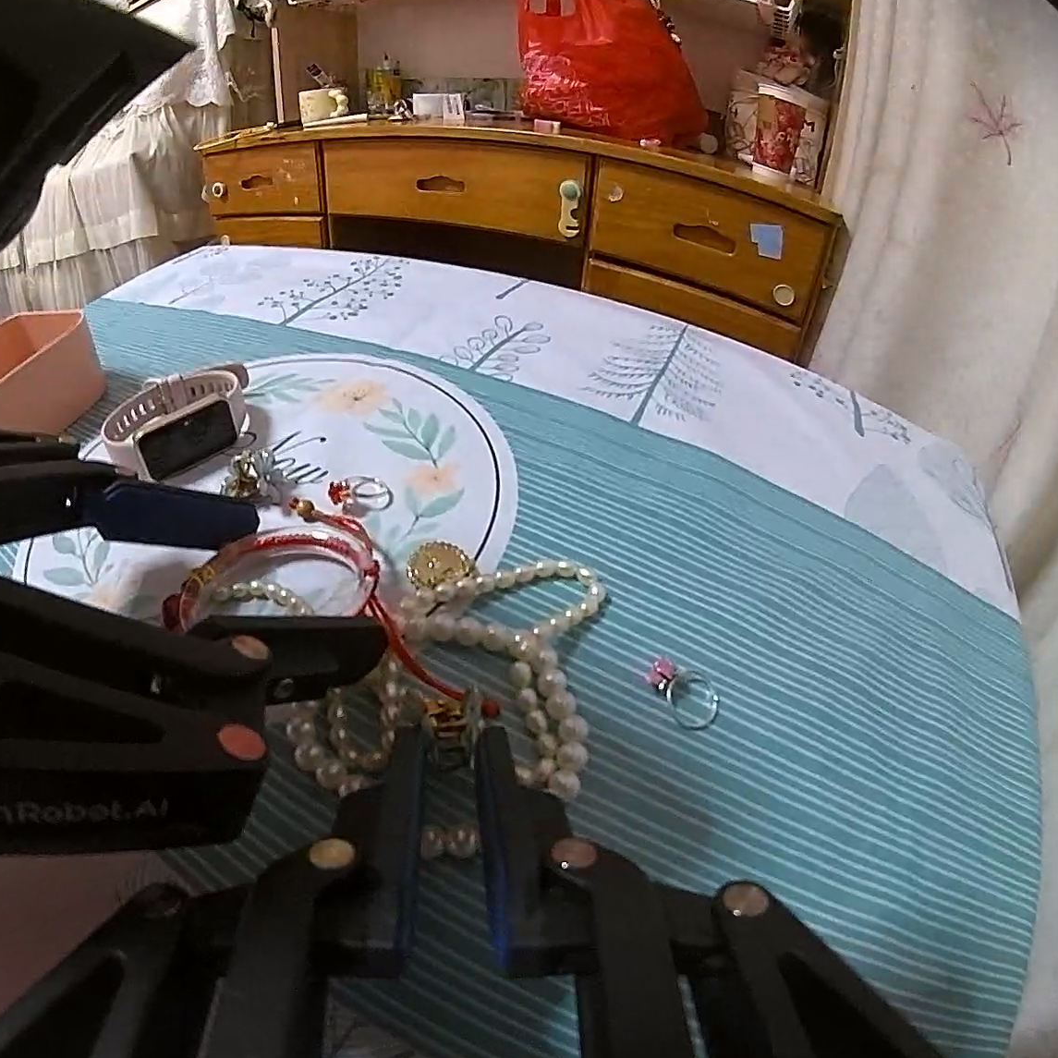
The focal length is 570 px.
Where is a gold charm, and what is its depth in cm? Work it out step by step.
Pixel: (437, 563)
Edge pixels: (406, 571), (468, 554)
Apparent size = √((468 − 406)² + (571 − 554)²) = 64 px
Physical size ≈ 2.0 cm
Distance from the camera = focal length × physical size / apparent size = 570 × 2.0 / 64 = 17.8 cm
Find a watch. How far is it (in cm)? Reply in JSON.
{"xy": [180, 420], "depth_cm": 19.6}
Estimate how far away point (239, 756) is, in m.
0.078
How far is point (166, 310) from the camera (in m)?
0.330
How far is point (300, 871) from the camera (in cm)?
7.0
